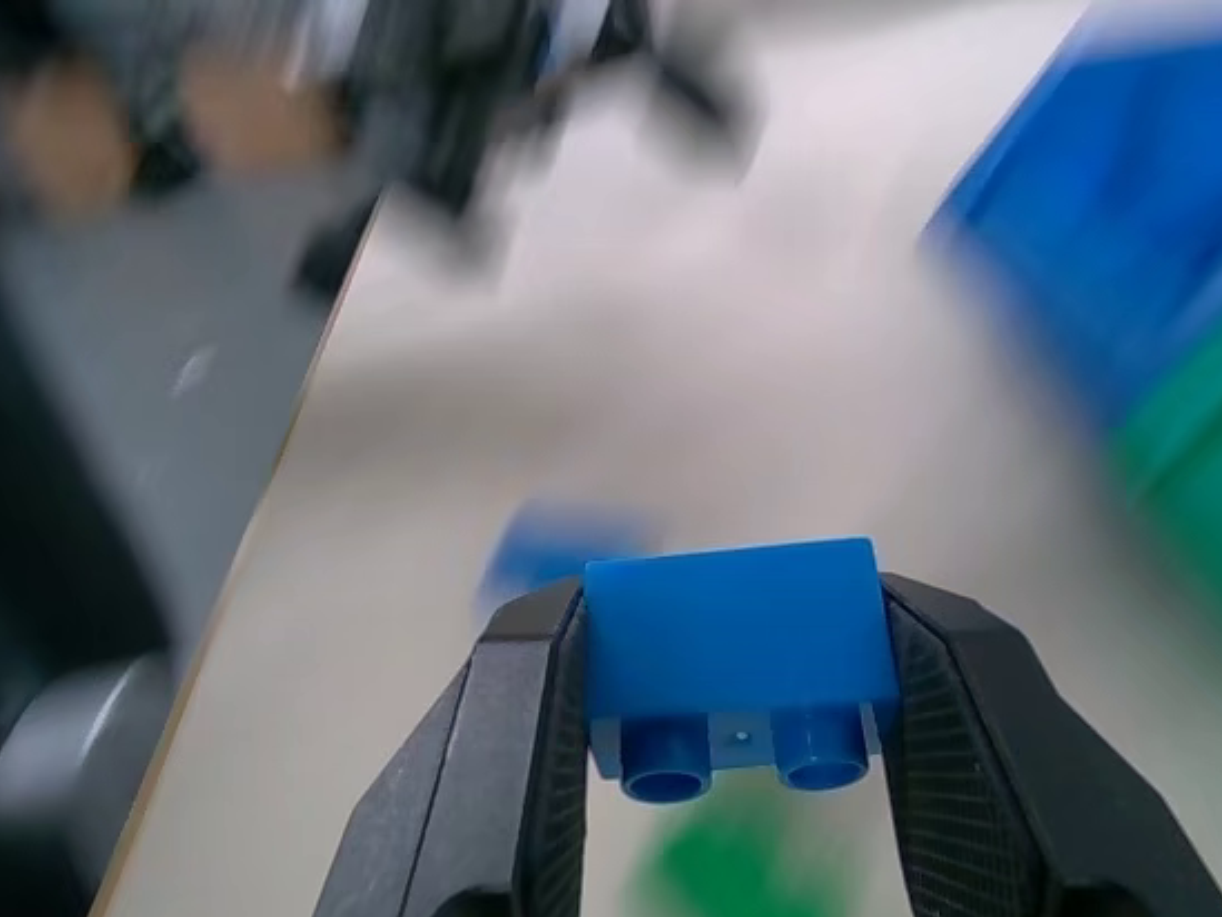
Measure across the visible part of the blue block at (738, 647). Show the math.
Real size ≈ 2.4 cm
Endpoints: (730, 549), (748, 767)
Size in the image = √((748 − 730)² + (767 − 549)²) = 219 px
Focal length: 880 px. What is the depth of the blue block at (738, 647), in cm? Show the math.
Depth = focal length × real size ÷ size in the image = 880 × 2.4 ÷ 219 = 9.6 cm
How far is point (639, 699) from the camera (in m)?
0.090
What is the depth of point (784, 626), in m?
0.091
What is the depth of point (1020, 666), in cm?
7.4
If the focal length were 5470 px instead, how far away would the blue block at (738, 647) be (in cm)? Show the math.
Depth = focal length × real size ÷ size in the image = 5470 × 2.4 ÷ 219 = 59.9 cm
